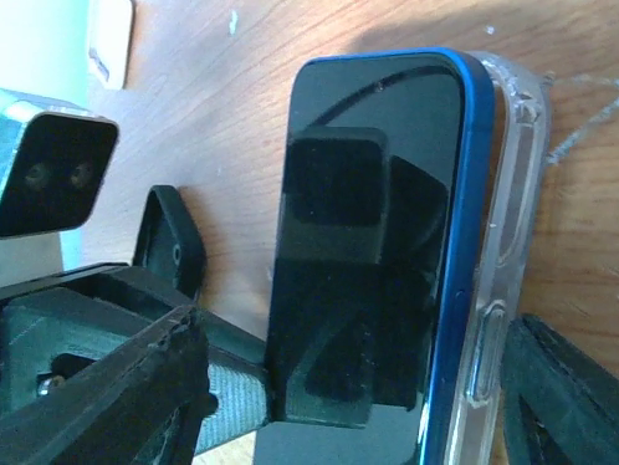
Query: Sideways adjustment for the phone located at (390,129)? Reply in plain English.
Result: Probably 0.7 centimeters to the right.
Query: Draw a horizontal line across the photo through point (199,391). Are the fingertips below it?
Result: No.
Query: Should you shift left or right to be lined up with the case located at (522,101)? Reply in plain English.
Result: Going by the photo, right.
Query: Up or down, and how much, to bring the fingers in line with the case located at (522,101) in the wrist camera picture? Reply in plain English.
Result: 4.1 centimeters up relative to the gripper axis.
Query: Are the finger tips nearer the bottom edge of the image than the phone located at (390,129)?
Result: Yes.
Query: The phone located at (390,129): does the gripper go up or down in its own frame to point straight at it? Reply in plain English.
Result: It's up in the gripper's frame.
